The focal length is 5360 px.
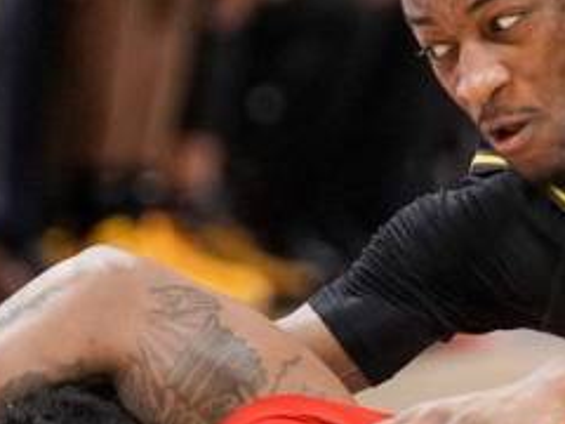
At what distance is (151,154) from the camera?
15205mm

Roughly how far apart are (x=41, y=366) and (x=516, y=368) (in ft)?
22.6

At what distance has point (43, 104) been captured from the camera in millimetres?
14778

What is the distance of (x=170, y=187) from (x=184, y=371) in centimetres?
951

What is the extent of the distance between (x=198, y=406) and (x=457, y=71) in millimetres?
484

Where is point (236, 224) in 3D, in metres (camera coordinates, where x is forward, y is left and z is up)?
(16.32, 0.14, -0.04)

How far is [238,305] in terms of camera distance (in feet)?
20.0

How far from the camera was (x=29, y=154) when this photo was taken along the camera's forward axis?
48.2 feet

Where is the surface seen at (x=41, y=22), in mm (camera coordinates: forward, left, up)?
(14646, 658, 517)

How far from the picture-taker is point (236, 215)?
1675cm

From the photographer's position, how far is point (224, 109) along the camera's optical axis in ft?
53.2

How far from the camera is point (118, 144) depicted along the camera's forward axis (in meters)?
15.0

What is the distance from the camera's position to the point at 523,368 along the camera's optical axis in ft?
41.5

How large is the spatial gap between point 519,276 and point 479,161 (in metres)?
0.25

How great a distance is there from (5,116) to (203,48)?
4.59 feet

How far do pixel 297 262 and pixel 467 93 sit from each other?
34.8 ft

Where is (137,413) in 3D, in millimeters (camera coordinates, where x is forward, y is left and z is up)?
(5844, 157, -219)

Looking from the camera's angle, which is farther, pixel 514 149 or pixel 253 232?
pixel 253 232

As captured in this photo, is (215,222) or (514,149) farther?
(215,222)

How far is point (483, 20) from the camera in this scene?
19.4ft
